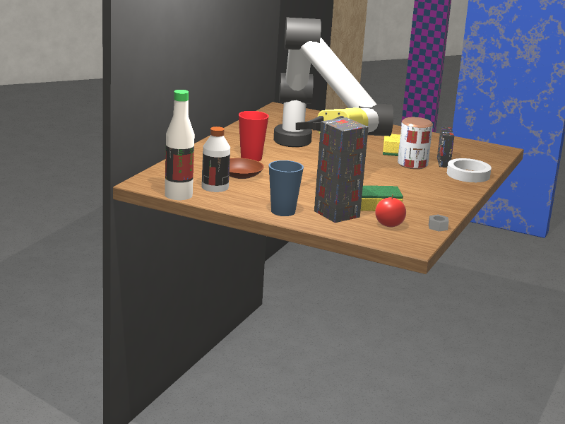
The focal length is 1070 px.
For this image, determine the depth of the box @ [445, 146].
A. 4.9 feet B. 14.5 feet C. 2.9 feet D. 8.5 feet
D
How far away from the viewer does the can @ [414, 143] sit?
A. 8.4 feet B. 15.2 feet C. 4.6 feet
A
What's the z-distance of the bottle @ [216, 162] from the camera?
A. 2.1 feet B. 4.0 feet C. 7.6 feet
C
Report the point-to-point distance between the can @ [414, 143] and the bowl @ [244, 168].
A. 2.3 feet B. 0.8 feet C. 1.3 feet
C
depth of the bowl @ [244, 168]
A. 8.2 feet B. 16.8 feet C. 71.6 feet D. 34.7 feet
A
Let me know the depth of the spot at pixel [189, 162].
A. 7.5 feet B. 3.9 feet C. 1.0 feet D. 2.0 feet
A
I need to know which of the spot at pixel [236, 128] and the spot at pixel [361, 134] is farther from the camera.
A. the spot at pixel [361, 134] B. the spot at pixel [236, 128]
B
